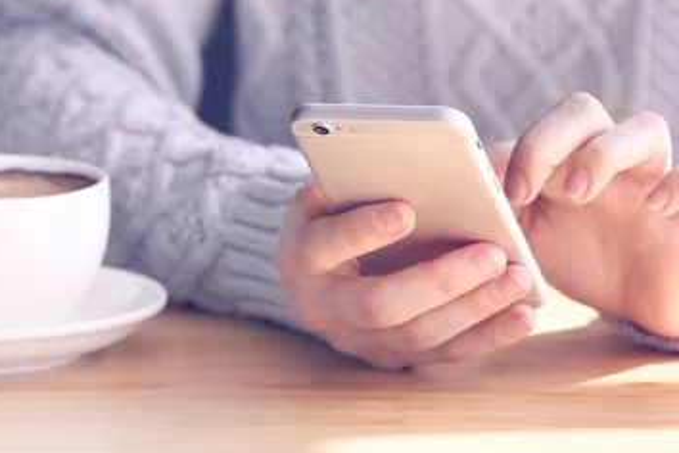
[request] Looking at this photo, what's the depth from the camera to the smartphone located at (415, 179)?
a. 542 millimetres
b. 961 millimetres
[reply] b
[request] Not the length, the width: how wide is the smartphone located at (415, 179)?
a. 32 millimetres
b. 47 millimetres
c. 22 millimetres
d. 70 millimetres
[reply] d
